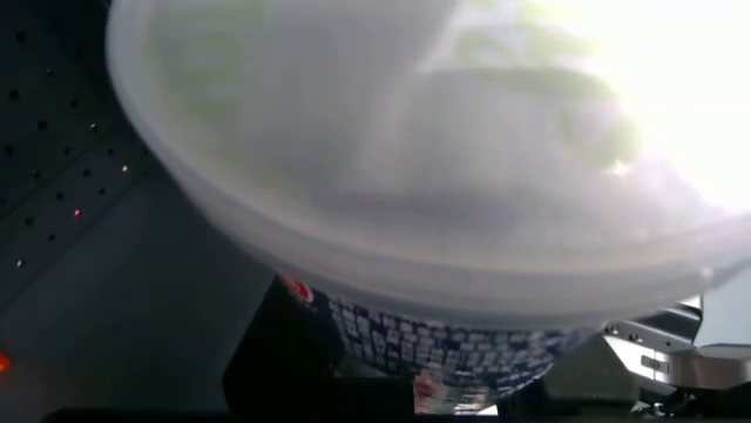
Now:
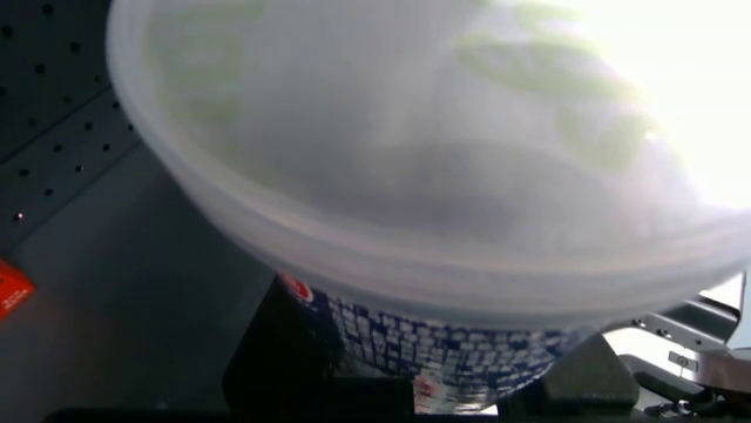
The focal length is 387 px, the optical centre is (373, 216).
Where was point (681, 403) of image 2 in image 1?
[656, 406]
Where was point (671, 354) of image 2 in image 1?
[644, 358]
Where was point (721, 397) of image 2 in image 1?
[692, 396]
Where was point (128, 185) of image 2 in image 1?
[124, 225]
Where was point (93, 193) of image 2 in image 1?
[91, 235]
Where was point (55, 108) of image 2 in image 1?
[56, 159]
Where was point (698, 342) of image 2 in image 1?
[668, 343]
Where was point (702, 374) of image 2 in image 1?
[673, 375]
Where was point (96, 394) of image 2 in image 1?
out of view
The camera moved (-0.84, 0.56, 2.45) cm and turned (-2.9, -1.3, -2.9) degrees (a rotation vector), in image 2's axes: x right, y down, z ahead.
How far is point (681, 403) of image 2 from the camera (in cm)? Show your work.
In image 1: (656, 406)
Lens distortion: small
Without the rotation = (656, 406) rotated by (2.9, 1.3, 2.9) degrees = (653, 399)
Shift in x = 653 - 681 = -28 px
Pixels from centre = 653 - 373 = 280 px
Depth = (focal length * move right - pixels from centre * move ahead) / shift = (387 * (-0.84) - 280 * 2.45) / (-28) = (-325.08 - 686) / (-28) = -1011.08 / (-28) = 36.1 cm
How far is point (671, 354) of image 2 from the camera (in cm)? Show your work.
In image 1: (644, 358)
Lens distortion: small
Without the rotation = (644, 358) rotated by (2.9, 1.3, 2.9) degrees = (645, 352)
Shift in x = 645 - 671 = -26 px
Pixels from centre = 645 - 373 = 272 px
Depth = (focal length * move right - pixels from centre * move ahead) / shift = (387 * (-0.84) - 272 * 2.45) / (-26) = (-325.08 - 666.4) / (-26) = -991.48 / (-26) = 38.1 cm
